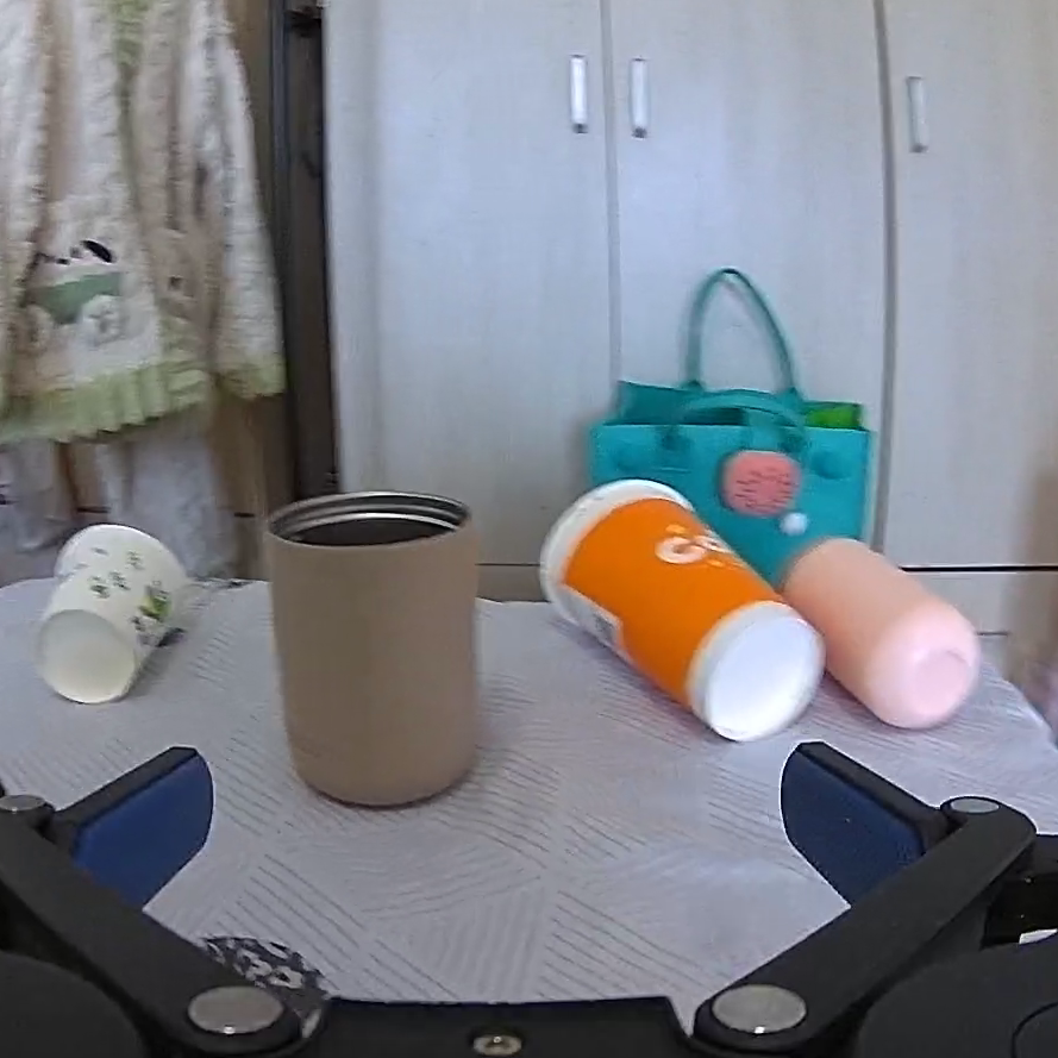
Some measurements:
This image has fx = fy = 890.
grip width for the orange cup at (673, 621) = 6.8 cm
camera proximity the orange cup at (673, 621) vs the wardrobe = The orange cup
line length the pink cup at (882, 634) to the white leaf-print cup at (108, 612) = 34.2 cm
